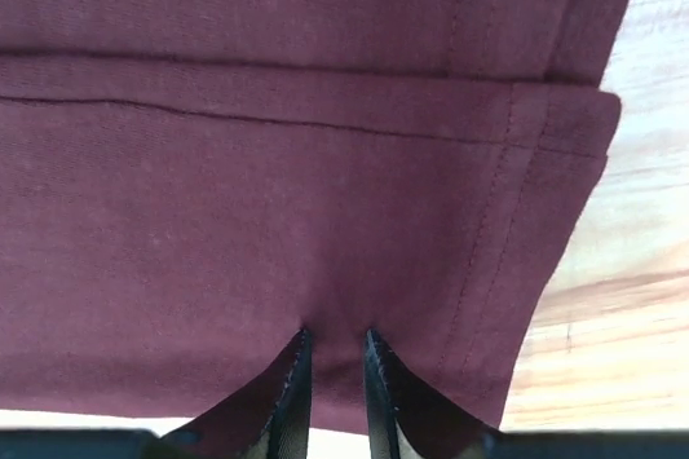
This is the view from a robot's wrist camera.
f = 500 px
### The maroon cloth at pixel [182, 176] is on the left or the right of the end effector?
left

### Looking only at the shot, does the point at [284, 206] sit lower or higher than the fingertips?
higher

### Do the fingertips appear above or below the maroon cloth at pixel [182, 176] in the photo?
below

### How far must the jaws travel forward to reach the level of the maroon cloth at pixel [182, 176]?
0.5 inches

